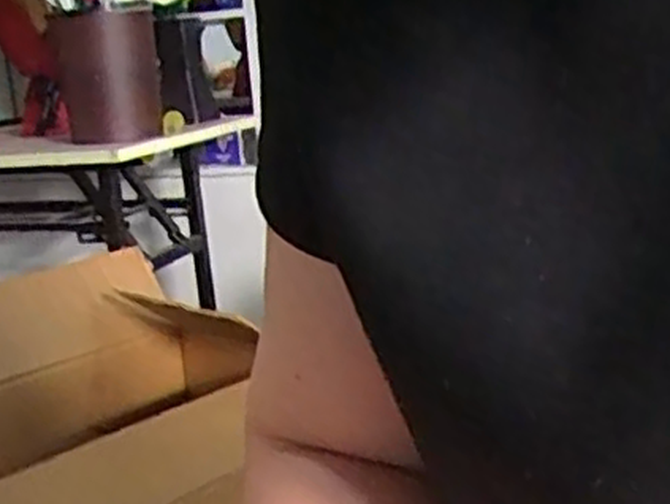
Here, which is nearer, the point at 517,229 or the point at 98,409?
the point at 517,229

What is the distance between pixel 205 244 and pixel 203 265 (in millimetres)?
47

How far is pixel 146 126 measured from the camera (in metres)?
1.867

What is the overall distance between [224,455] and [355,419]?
0.869 meters

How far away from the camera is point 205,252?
7.058 ft

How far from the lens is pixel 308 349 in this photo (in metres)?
0.339

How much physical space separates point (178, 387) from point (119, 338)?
0.161 meters

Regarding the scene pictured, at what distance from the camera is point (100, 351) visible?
5.177 ft

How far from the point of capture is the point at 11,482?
1061 millimetres

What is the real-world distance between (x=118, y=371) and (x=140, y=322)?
0.385 feet

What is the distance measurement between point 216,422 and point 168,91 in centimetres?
96.0

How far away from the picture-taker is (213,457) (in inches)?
45.98

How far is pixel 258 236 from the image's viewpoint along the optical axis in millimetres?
2292

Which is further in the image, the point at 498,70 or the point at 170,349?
the point at 170,349

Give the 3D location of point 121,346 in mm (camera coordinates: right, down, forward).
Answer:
(-367, 162, 1629)

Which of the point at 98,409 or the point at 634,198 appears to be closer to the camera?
the point at 634,198

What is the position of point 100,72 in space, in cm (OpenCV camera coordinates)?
(-44.4, -34.1, 180.3)

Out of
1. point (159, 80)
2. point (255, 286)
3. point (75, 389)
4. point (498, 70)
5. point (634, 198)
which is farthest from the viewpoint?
point (255, 286)

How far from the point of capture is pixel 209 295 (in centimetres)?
217.0

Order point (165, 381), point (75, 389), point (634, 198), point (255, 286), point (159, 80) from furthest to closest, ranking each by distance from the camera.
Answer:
point (255, 286)
point (159, 80)
point (165, 381)
point (75, 389)
point (634, 198)

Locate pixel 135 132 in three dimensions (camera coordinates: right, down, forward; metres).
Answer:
(-0.384, -0.230, 1.830)

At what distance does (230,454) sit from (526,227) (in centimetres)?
101.1

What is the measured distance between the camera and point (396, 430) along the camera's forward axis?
0.329 meters
